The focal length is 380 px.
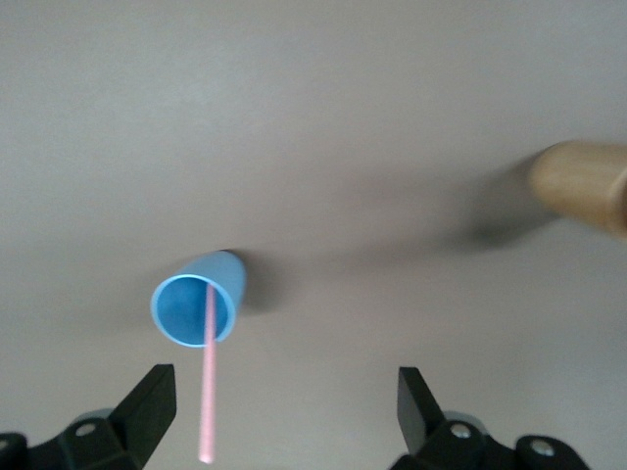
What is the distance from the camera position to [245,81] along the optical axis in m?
0.394

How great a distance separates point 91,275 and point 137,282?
0.059 metres

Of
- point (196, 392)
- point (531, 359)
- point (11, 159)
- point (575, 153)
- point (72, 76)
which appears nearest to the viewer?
point (575, 153)

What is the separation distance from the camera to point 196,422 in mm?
532

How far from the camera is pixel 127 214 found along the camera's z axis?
1.457 feet

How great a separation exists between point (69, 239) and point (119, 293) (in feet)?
0.287

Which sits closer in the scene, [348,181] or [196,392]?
[348,181]

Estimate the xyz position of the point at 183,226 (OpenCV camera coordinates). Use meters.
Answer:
(-0.156, -0.012, 0.445)

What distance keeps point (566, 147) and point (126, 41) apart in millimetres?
465

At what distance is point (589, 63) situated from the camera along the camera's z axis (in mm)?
375

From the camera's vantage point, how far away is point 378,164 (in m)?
0.414

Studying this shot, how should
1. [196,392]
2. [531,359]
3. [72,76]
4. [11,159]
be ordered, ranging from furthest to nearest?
1. [196,392]
2. [531,359]
3. [11,159]
4. [72,76]

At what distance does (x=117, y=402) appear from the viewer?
0.528 m

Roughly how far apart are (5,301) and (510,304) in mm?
639

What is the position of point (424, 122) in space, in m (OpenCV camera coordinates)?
(0.115, -0.120, 0.398)

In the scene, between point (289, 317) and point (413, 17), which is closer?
point (413, 17)

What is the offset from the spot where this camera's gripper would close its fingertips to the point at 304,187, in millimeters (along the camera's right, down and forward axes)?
(-2, -115, 261)

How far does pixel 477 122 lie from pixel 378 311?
0.242 meters

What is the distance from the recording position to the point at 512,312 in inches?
18.08

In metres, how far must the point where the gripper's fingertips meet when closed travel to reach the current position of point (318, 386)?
0.368

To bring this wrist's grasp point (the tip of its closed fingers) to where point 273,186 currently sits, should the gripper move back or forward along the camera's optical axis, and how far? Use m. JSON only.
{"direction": "forward", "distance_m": 0.262}

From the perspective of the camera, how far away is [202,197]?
43.3 cm

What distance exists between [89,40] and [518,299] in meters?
0.558

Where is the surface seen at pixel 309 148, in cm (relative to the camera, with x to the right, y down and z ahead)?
(-0.7, -9.6, 41.1)

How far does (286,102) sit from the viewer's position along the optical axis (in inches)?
15.68

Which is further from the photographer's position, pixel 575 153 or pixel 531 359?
pixel 531 359

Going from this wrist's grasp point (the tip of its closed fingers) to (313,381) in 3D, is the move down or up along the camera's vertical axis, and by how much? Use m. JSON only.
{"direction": "down", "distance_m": 0.133}
